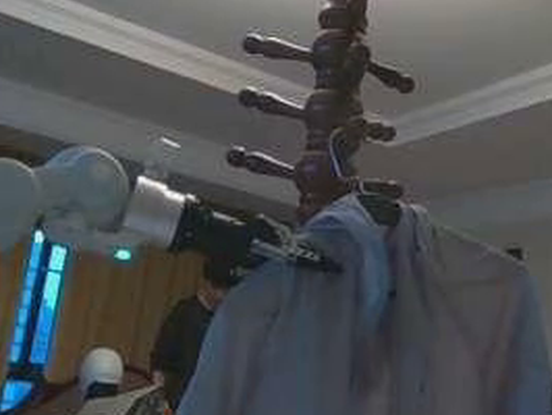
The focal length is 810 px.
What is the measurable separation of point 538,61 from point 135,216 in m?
3.13

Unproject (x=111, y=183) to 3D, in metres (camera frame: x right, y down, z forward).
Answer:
(-0.168, -0.024, 0.845)

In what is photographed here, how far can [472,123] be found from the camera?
161.43 inches

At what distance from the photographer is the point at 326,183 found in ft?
3.67

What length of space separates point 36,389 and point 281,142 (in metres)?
2.18

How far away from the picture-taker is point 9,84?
4561 millimetres

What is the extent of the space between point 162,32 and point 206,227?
3.19 m

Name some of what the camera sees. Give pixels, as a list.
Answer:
- clothes (372,355)

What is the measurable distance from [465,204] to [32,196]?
4.93 metres

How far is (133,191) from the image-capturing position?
0.86 metres

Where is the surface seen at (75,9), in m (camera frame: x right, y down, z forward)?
(-0.913, -0.907, 3.780)

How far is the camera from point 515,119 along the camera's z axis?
3958 millimetres

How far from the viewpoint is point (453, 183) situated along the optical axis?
5176mm

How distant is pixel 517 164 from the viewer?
15.248ft

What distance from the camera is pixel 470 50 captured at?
3619mm
